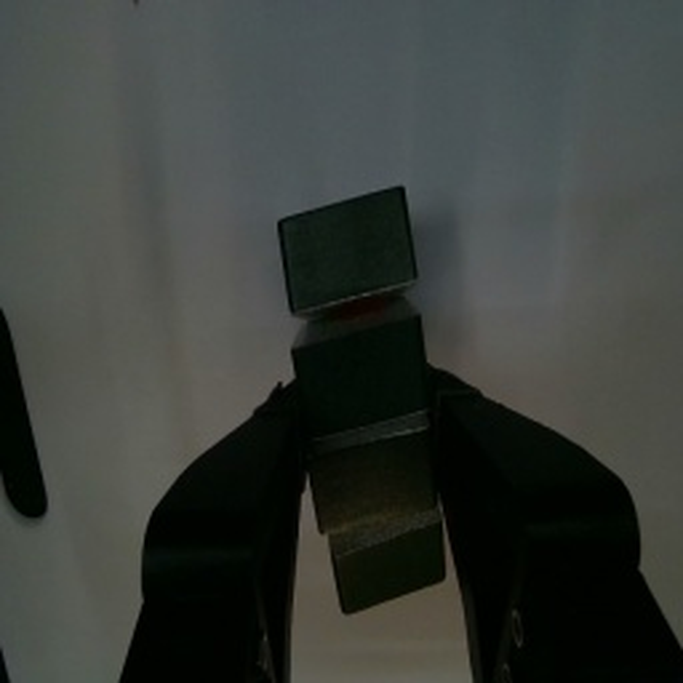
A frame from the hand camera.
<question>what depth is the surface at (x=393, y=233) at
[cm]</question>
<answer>10.3 cm</answer>
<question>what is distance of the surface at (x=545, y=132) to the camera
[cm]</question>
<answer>14.5 cm</answer>
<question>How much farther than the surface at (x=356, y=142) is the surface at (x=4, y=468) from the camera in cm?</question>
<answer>3.9 cm</answer>
